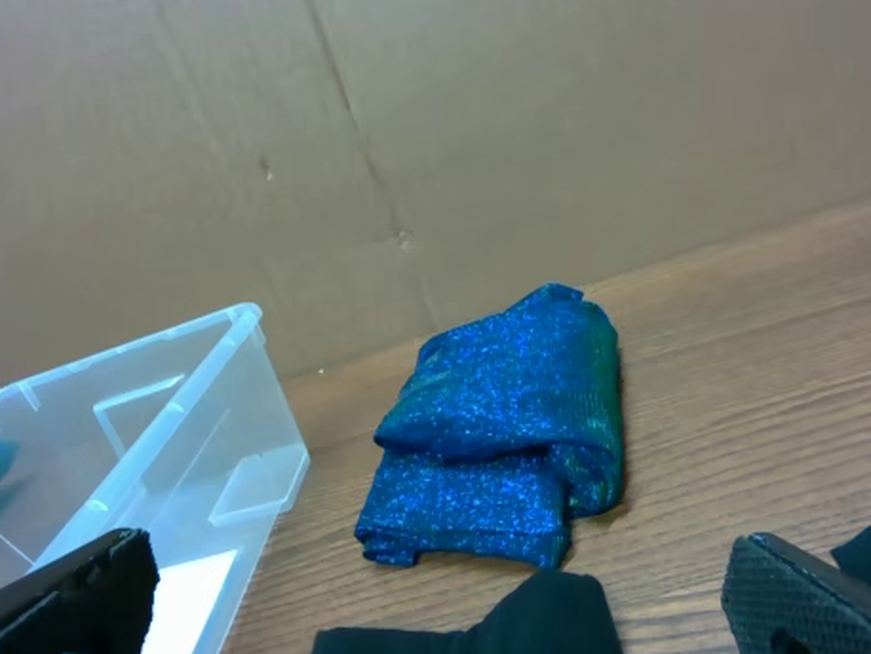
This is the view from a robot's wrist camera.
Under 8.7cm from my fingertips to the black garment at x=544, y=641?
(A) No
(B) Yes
(A)
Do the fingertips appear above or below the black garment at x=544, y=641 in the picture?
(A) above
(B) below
(A)
